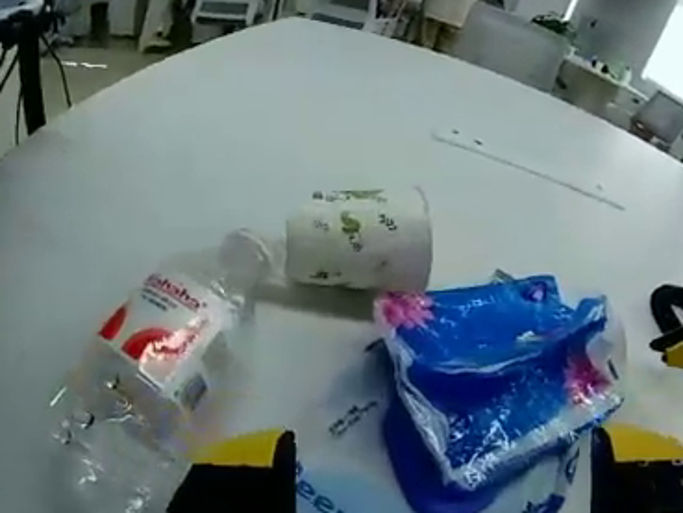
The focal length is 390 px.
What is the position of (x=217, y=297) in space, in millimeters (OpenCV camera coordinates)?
(-55, 17, 164)

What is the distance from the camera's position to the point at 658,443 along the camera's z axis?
0.231 feet

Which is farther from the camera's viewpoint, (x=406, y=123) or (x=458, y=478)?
(x=406, y=123)

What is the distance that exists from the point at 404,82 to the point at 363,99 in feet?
0.49

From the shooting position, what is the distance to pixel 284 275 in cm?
25.1

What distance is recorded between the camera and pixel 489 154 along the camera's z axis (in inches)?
17.91

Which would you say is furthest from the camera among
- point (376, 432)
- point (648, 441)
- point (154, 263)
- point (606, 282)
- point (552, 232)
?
point (552, 232)

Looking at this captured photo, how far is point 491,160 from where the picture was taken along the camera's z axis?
0.44 metres

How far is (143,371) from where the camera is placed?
0.13m

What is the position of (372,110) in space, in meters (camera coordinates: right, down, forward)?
(0.035, -0.191, 0.489)

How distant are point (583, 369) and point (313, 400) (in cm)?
15.8

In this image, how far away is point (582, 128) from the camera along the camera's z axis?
70.6 cm

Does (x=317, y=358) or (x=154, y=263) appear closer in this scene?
(x=317, y=358)

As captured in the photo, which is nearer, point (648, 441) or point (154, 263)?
point (648, 441)

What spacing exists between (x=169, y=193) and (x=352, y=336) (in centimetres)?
18.9

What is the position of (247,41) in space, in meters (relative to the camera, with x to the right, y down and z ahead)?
(-0.207, -0.406, 0.667)

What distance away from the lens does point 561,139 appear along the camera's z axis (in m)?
0.59

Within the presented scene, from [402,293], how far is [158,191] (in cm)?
21.5

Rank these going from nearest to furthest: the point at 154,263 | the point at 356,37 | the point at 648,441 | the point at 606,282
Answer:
the point at 648,441 → the point at 154,263 → the point at 606,282 → the point at 356,37

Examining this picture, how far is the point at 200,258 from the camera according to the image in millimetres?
179

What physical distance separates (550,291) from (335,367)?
0.470 feet

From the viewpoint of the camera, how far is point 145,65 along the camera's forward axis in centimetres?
257.7

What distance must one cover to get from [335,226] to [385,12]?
2.65 metres
